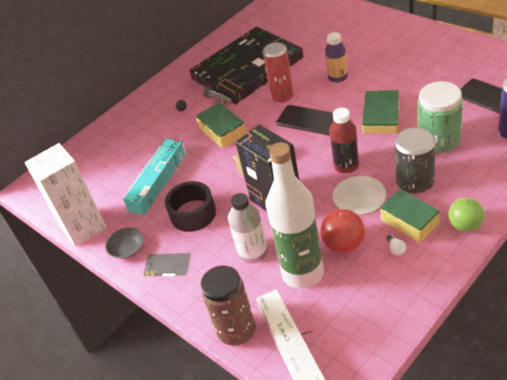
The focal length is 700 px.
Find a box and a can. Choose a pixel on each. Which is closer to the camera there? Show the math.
Box: pixel (66, 194), depth ≈ 131.4 cm
Can: pixel (278, 72), depth ≈ 154.1 cm
Depths: 131.4 < 154.1
Closer to the camera: box
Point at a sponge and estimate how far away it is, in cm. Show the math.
Location: (221, 124)
Edge pixels: (210, 136), (231, 112)
Size in the image = √((231 - 210)² + (136 - 112)²) = 32 px
Physical size ≈ 7.3 cm
Distance = focal length × physical size / size in the image = 700 × 7.3 / 32 = 159.7 cm
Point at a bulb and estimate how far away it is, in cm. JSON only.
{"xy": [395, 245], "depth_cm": 123.1}
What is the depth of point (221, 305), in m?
1.085
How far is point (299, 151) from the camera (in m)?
1.481
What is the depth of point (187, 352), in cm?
195.0
